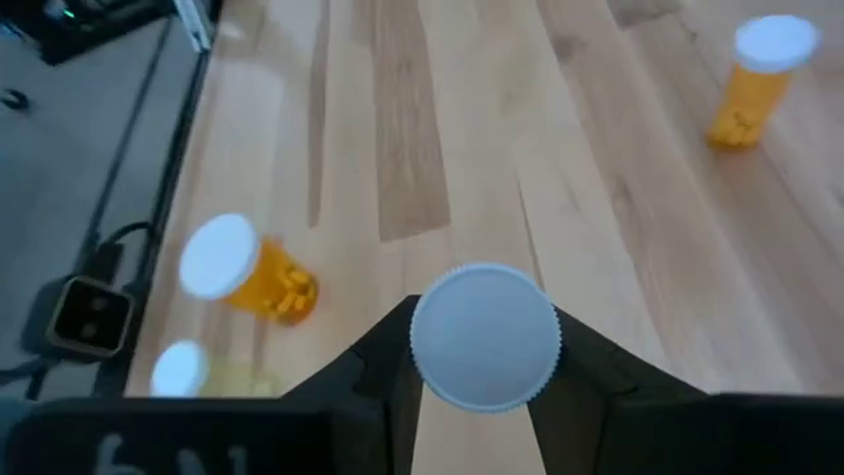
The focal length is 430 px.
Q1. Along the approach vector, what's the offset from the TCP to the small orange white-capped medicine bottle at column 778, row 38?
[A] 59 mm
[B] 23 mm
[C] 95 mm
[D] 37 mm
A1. [C] 95 mm

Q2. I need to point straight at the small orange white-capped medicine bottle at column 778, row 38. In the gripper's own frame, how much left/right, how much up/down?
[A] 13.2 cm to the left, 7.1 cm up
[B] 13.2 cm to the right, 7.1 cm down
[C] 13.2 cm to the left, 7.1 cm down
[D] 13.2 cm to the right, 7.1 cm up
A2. [D] 13.2 cm to the right, 7.1 cm up

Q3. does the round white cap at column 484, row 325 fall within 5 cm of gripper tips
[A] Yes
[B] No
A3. [A] Yes

